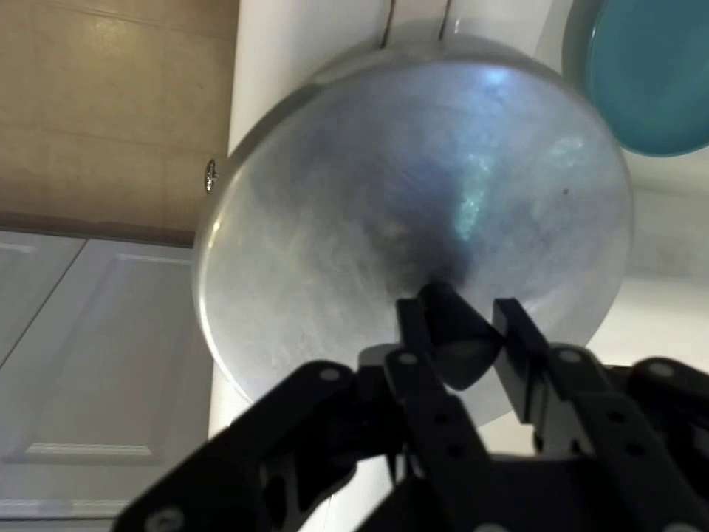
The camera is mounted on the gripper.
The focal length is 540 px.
1. Depth reading at the lid @ (382,214)? Tell me briefly.
6.3 inches or so.
2. Quick sanity check: the spot at (621,176) more than 13 inches out from the camera? Yes or no?
No.
3. If you measured from the camera, would the spot at (55,386) or the spot at (262,446) be closer? Answer in a sentence.
The spot at (262,446) is nearer.
4. At what distance from the camera does the spot at (641,326) appear? Tell me briefly.
About 10.7 inches from the camera.
5. Taking the spot at (525,493) as the closer one, how much farther is the spot at (684,156)? Tell me briefly.
12.7 inches more distance.
6. What's the depth of the spot at (422,143) in this frame? Answer in a sentence.
I'd estimate 5.8 inches.
7. Not the pixel distance, the real one: how far is the spot at (525,493) from the lid @ (382,214)? Tell me briefly.
approx 3.6 inches
